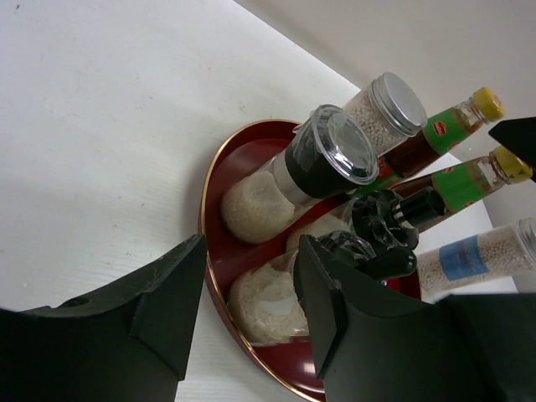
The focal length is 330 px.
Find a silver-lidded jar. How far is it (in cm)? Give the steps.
Location: (388, 109)
Opposite edges: (368, 86), (407, 138)
Size in pixels = √((407 − 368)² + (138 − 86)²) = 65 px
True size ≈ 5.4 cm
Depth = focal length × true size / size in pixels = 330 × 5.4 / 65 = 27.4 cm
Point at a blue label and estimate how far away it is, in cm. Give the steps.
Location: (461, 259)
Opposite edges: (456, 242), (468, 276)
Size in pixels = √((468 − 456)² + (276 − 242)²) = 36 px
True size ≈ 4.5 cm
Depth = focal length × true size / size in pixels = 330 × 4.5 / 36 = 41.2 cm
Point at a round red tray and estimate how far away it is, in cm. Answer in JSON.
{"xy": [257, 141], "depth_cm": 36.9}
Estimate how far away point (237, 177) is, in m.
0.331
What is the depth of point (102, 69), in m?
0.294
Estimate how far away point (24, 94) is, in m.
0.245
